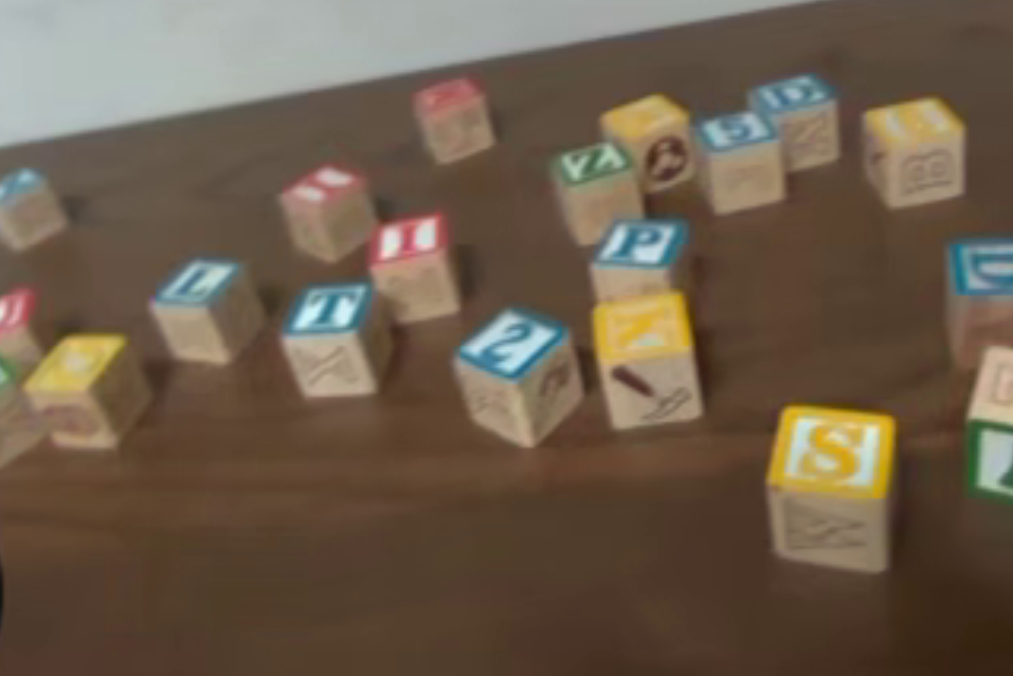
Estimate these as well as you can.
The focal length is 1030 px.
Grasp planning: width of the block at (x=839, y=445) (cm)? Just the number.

3.0

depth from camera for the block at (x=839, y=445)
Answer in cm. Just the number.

27.3

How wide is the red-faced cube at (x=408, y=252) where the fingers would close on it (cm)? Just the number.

3.1

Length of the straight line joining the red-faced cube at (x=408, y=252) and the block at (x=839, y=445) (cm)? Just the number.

18.7

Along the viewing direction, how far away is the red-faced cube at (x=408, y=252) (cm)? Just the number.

40.3

